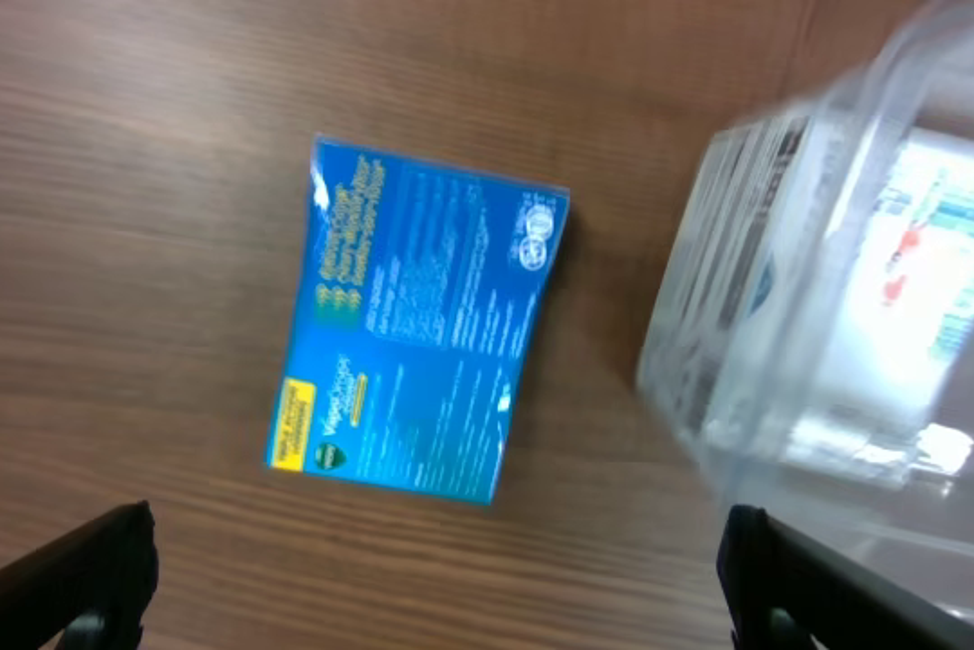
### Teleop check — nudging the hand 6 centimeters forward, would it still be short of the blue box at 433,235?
Yes

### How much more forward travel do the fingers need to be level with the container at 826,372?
92 millimeters

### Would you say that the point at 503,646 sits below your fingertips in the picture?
Yes

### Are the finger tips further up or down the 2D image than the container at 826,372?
Down

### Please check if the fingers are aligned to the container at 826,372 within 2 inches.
No

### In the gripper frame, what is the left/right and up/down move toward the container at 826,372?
124 millimeters to the right, 24 millimeters down

